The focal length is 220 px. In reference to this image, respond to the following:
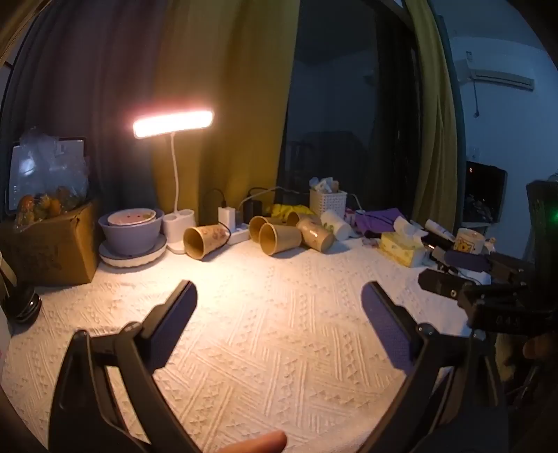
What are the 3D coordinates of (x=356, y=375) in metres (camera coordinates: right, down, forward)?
(0.091, 0.174, 0.191)

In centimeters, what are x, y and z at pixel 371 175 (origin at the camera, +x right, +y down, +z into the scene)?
(56.9, -31.0, 119.9)

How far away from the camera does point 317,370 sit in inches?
8.00

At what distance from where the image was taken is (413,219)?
3.510 feet

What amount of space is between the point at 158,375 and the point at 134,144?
1.562ft

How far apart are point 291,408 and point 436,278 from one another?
0.181 metres

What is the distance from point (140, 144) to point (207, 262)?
1.061 ft

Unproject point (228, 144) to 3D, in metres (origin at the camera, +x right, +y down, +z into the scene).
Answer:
(-0.134, -0.217, 0.532)

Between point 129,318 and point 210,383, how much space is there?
6.32 inches

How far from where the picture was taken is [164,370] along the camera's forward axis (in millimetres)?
174

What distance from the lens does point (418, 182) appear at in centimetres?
100.6

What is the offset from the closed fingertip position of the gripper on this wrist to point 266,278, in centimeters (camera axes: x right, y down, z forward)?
(-2.1, 6.6, 26.4)

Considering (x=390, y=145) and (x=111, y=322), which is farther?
(x=390, y=145)

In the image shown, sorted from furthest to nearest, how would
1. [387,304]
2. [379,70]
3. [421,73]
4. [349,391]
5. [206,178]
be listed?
[379,70], [421,73], [206,178], [349,391], [387,304]

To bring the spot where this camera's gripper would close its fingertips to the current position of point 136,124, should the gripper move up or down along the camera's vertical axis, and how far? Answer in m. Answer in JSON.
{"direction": "up", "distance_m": 0.203}

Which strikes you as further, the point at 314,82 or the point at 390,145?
the point at 390,145

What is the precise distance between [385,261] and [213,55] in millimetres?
663

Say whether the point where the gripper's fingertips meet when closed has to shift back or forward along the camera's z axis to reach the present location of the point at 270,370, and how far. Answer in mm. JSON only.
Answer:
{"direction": "forward", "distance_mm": 72}

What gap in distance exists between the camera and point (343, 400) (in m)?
0.160

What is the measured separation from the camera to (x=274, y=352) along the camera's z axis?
23.0cm

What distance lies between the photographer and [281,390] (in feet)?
0.581

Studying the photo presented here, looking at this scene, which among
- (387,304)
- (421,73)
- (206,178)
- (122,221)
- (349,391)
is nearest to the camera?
(387,304)

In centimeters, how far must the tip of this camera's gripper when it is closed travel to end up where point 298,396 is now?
14.9

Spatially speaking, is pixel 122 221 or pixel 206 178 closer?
pixel 122 221

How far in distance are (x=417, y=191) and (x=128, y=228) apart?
1.294m

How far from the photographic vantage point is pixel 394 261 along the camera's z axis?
0.460m

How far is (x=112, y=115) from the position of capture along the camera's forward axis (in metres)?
0.344
